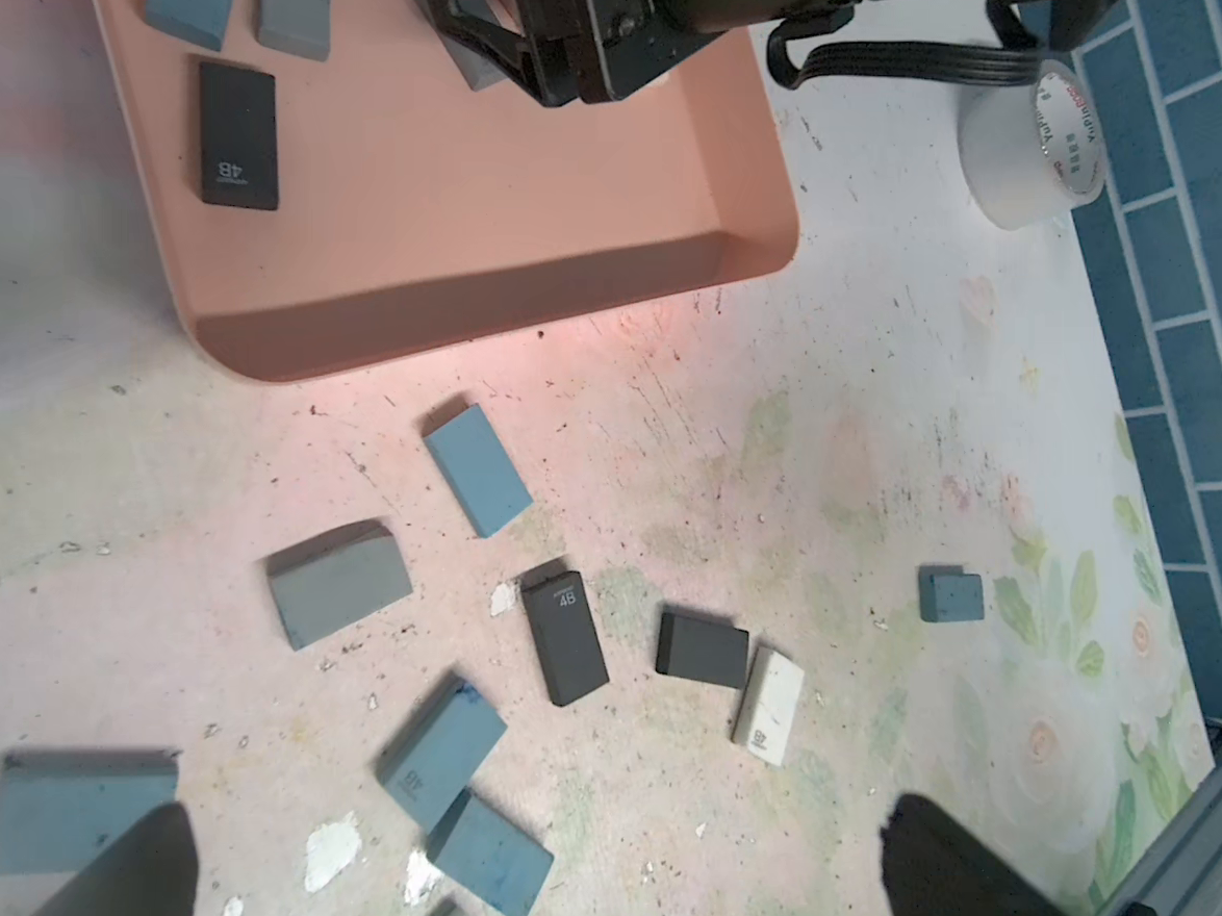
Input: In this image, which is closer: the black eraser at pixel (704, 646) or the dark eraser at pixel (239, 92)?
A) the dark eraser
B) the black eraser
Output: A
Input: Give me the longest visible dimension of the dark eraser at pixel (239, 92).
A) 7.6 centimetres
B) 4.8 centimetres
C) 3.1 centimetres
Output: B
